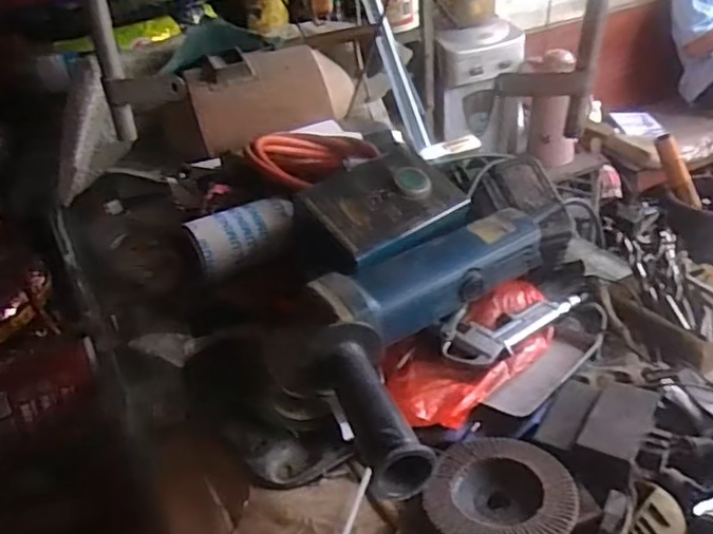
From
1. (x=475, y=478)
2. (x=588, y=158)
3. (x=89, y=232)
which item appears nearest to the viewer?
(x=475, y=478)

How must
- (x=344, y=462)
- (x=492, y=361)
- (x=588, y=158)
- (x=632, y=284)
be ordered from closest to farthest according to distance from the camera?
(x=344, y=462)
(x=492, y=361)
(x=632, y=284)
(x=588, y=158)

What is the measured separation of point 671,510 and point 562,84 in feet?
1.660

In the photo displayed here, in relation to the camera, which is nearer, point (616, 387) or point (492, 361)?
point (616, 387)

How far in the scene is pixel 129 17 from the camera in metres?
1.154

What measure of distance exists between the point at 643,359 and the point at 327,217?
0.293 metres

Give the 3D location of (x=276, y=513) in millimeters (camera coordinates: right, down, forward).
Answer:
(-57, 175, 459)

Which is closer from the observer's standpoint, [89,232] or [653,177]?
[89,232]

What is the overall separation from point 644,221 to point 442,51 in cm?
110.0

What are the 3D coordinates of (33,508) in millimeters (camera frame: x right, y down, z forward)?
(-669, 499, 1335)

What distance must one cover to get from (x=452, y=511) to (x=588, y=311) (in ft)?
0.879

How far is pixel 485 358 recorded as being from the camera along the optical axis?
543mm

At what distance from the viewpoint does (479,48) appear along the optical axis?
1.937 m

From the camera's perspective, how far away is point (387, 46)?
3.848ft

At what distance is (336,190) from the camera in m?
0.589

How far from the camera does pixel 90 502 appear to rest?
145.0cm

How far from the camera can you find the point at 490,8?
202.2 cm

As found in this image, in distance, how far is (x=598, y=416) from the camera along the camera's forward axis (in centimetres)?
46.9

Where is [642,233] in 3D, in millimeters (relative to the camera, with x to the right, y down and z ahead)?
(1043, -121, 2400)

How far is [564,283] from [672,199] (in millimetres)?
1845

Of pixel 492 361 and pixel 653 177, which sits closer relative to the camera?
pixel 492 361

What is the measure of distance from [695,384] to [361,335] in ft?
0.836

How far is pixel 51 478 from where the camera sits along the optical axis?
1372mm
